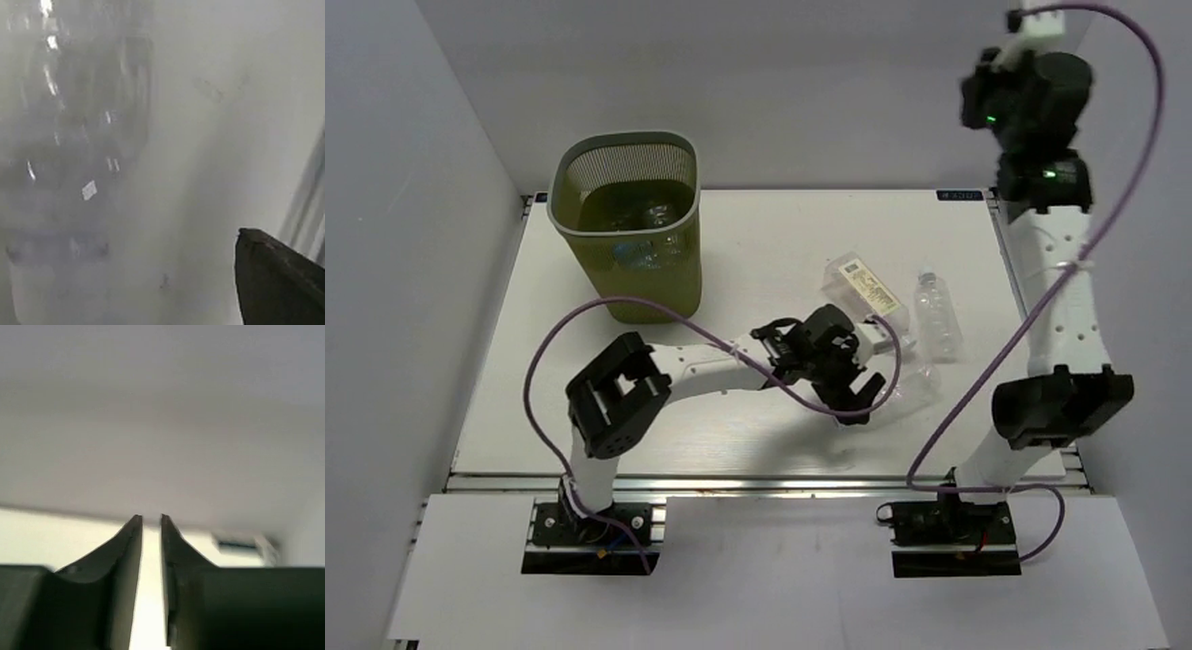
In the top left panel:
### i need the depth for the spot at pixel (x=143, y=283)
221 mm

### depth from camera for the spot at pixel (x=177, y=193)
224 mm

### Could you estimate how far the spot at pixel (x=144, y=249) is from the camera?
220 mm

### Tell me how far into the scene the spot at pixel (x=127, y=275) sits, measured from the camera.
218 mm

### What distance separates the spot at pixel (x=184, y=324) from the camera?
231 mm

